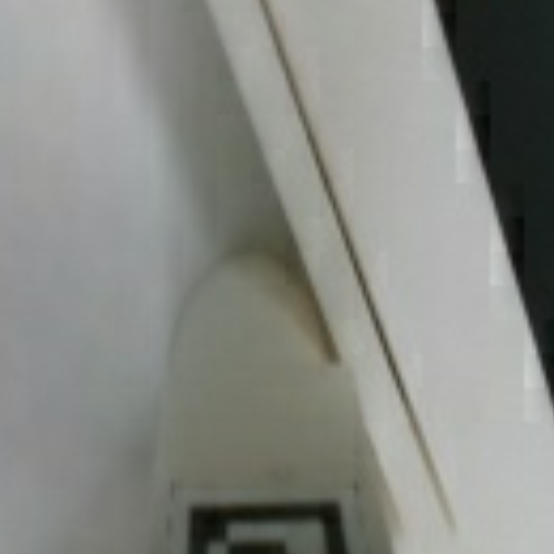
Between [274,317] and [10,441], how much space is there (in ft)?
0.20

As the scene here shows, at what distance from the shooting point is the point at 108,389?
13.8 cm

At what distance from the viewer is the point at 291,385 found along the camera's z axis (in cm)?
11.0

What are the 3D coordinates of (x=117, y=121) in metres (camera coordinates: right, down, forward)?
(-0.030, -0.017, 0.128)

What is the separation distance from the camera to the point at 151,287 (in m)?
0.14

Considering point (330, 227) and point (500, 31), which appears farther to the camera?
point (500, 31)

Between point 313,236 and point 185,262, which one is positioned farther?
point 185,262

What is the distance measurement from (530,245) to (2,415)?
0.373 feet

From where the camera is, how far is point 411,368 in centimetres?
11.9

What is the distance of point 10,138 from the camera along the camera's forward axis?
0.410 feet

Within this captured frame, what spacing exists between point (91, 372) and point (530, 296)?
0.10m

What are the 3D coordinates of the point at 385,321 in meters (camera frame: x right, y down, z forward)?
(0.018, 0.004, 0.116)

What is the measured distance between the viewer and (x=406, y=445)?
122 mm

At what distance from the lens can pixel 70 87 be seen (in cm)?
12.5

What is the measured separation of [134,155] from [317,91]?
4.1cm

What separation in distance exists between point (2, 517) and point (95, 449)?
0.02m

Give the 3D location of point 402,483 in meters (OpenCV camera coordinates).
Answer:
(0.023, 0.021, 0.124)

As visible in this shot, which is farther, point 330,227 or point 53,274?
point 53,274

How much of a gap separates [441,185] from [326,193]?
19mm

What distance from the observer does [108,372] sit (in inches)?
5.40

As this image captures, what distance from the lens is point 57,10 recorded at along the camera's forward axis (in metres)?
0.12
